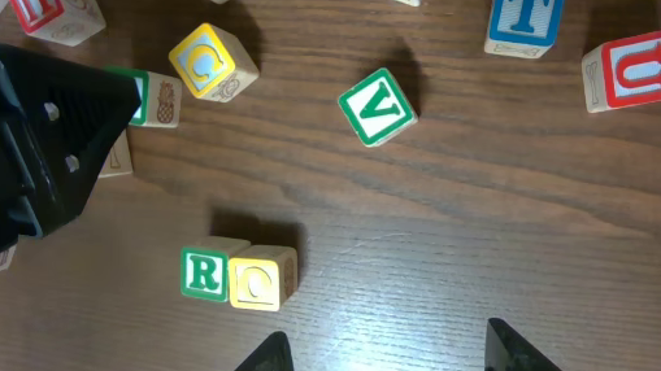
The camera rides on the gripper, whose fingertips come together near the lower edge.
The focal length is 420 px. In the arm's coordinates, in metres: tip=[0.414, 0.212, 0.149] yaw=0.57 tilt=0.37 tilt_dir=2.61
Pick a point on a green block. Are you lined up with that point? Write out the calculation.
Green block: at (375, 105)
Going straight down, the gripper lands at: (424, 240)
Error right in the picture: about -0.023 m
Error up in the picture: about 0.074 m
Picture right, in the arm's axes = (cos(yaw), sin(yaw)) = (cos(0.57), sin(0.57)) = (0.842, 0.540)
Picture up, in the arm's axes = (-sin(yaw), cos(yaw)) = (-0.540, 0.842)
Move = error right * picture right + error up * picture up = -0.023 * (0.842, 0.540) + 0.074 * (-0.540, 0.842) = (-0.059, 0.050) m
Target = tip + move = (0.414, 0.212) + (-0.059, 0.050) = (0.355, 0.262) m
Distance to move = sqrt((-0.059)^2 + 0.050^2) = 0.077 m
Lined up (within 0.02 m)? 0.077 >= 0.02, so no
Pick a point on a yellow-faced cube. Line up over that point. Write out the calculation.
Yellow-faced cube: at (212, 60)
Going straight down, the gripper lands at: (424, 240)
Error right in the picture: about -0.111 m
Error up in the picture: about 0.099 m
Picture right, in the arm's axes = (cos(yaw), sin(yaw)) = (cos(0.57), sin(0.57)) = (0.842, 0.540)
Picture up, in the arm's axes = (-sin(yaw), cos(yaw)) = (-0.540, 0.842)
Move = error right * picture right + error up * picture up = -0.111 * (0.842, 0.540) + 0.099 * (-0.540, 0.842) = (-0.147, 0.023) m
Target = tip + move = (0.414, 0.212) + (-0.147, 0.023) = (0.267, 0.235) m
Distance to move = sqrt((-0.147)^2 + 0.023^2) = 0.149 m
Lined up before moving (within 0.02 m)? 0.149 >= 0.02, so no
